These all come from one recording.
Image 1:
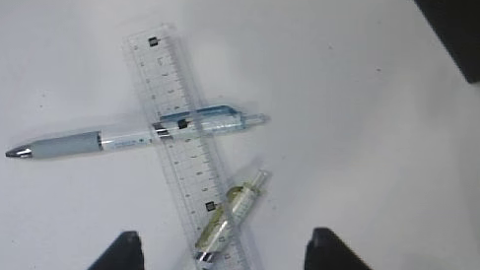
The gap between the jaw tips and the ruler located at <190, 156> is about 0.17 m.
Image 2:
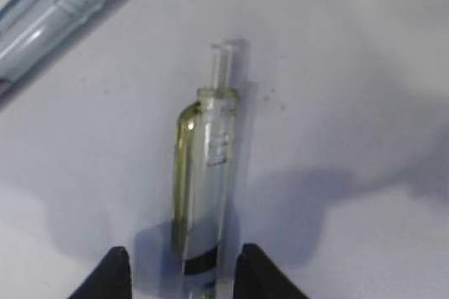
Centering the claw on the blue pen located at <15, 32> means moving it 0.04 m left and 0.06 m up.
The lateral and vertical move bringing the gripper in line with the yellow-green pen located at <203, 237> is 0.01 m right and 0.01 m up.
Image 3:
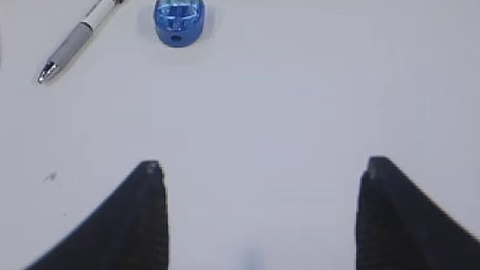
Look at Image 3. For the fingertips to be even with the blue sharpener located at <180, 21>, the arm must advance 0.29 m.
